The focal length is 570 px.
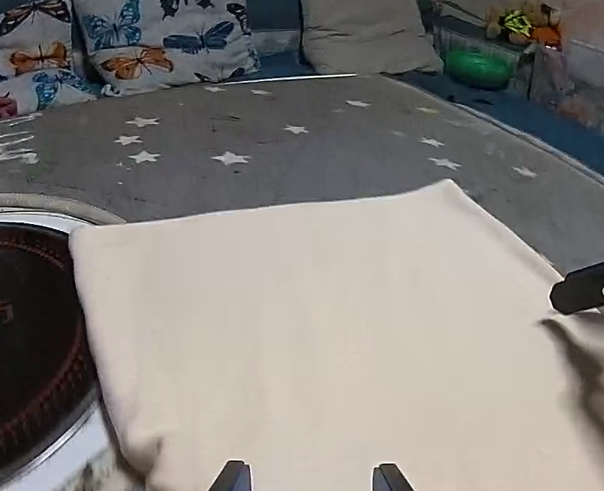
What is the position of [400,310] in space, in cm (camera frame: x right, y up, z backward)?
(5.1, -3.3, -28.9)

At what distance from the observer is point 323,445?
0.208 metres

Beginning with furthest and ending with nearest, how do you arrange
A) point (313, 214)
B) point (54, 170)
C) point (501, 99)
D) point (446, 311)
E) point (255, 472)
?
point (501, 99) → point (54, 170) → point (313, 214) → point (446, 311) → point (255, 472)

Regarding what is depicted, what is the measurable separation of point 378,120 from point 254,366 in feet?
1.287

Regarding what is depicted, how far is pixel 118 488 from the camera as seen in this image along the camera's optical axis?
0.187 m

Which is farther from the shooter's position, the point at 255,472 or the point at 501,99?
the point at 501,99

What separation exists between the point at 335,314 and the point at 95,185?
0.701ft

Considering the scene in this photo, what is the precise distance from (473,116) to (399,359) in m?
0.479

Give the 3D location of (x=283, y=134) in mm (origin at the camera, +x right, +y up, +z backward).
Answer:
(-17, 100, -507)

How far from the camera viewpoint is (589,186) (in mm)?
509

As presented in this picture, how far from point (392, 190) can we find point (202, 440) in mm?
273

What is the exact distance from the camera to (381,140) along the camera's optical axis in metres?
0.526

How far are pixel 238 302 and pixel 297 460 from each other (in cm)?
10.1

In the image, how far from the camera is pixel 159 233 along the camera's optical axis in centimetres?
32.8

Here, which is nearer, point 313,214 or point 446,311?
point 446,311

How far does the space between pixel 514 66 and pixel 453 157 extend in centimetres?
190.7

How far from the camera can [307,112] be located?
575 millimetres

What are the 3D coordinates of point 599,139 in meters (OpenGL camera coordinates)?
(1.040, 0.410, -1.799)

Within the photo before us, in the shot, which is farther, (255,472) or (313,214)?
(313,214)

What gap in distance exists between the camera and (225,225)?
0.344 m

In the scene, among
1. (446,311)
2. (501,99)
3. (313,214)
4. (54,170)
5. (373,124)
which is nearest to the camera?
(446,311)

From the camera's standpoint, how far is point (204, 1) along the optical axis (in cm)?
182.3

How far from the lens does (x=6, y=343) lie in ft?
0.816
